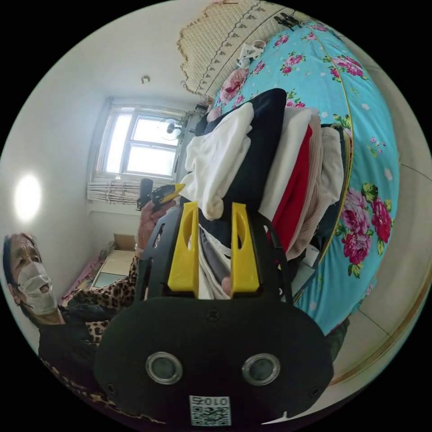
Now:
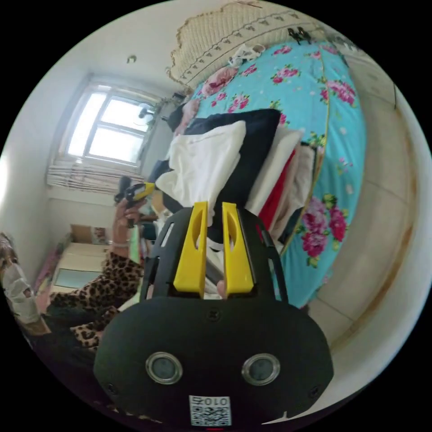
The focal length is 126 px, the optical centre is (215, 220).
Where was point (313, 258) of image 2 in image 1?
[356, 266]
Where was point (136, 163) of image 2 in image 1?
[172, 175]
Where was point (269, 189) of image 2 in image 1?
[286, 179]
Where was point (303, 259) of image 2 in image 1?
[344, 267]
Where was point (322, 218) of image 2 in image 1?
[364, 214]
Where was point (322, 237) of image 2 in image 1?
[365, 239]
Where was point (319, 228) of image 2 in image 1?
[362, 227]
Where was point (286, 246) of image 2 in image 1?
[325, 252]
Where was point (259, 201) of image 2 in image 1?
[277, 195]
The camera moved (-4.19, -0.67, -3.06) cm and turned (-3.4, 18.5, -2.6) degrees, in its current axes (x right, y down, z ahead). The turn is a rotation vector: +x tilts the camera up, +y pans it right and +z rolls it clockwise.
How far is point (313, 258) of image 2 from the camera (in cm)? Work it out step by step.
In image 1: (356, 266)
Lens distortion: too large to triangulate
Estimated depth ≈ 32.8 cm
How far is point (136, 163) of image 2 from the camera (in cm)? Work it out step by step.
In image 1: (172, 175)
Lens distortion: too large to triangulate
Estimated depth ≈ 217.0 cm
